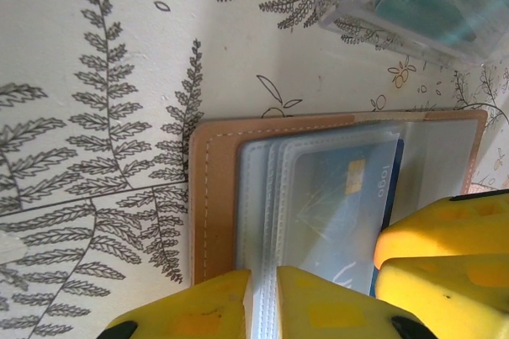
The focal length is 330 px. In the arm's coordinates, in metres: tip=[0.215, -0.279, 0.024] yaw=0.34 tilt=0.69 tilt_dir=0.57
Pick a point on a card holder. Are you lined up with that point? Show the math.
Card holder: at (214, 214)
Spot straight below the gripper: (260, 281)
Offset right in the picture ≈ -0.011 m
Offset up in the picture ≈ 0.024 m
Picture right, in the arm's axes = (cos(yaw), sin(yaw)) = (cos(0.34), sin(0.34)) = (0.943, 0.333)
Picture up, in the arm's axes = (-sin(yaw), cos(yaw)) = (-0.333, 0.943)
Move = offset right · picture right + offset up · picture up = -0.011 · (0.943, 0.333) + 0.024 · (-0.333, 0.943) = (-0.018, 0.019) m
Goal = tip + move = (0.215, -0.279) + (-0.018, 0.019) = (0.197, -0.260) m
Length of the move = √((-0.018)² + 0.019²) = 0.026 m
Lined up (within 0.02 m)? 0.026 ≥ 0.02, so no
